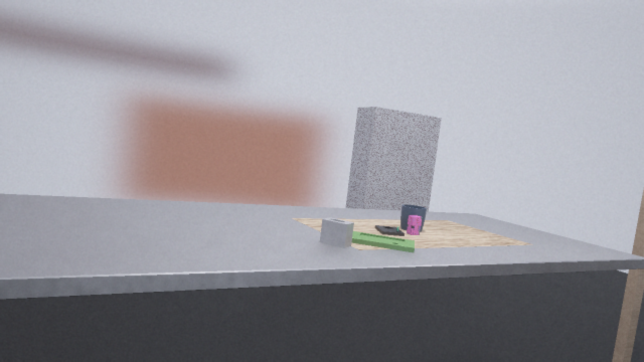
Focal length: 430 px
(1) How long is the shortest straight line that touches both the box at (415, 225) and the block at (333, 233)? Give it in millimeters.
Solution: 270 mm
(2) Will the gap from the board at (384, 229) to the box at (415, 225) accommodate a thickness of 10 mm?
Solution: yes
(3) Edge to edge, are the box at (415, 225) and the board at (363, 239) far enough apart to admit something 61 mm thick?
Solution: yes
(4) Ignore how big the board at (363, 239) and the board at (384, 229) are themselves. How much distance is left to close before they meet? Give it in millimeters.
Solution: 71 mm
